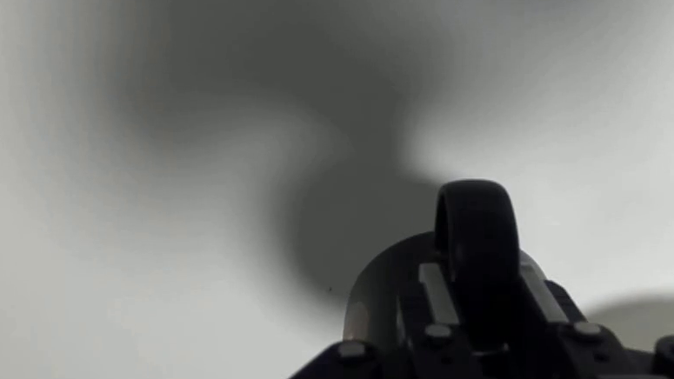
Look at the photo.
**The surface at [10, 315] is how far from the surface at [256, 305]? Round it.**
17 cm

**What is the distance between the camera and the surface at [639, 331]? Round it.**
28 cm

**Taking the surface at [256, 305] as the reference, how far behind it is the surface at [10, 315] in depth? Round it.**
5 cm

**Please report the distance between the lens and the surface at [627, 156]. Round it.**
25 cm

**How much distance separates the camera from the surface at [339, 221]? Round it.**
30 cm

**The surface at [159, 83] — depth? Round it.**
29 cm

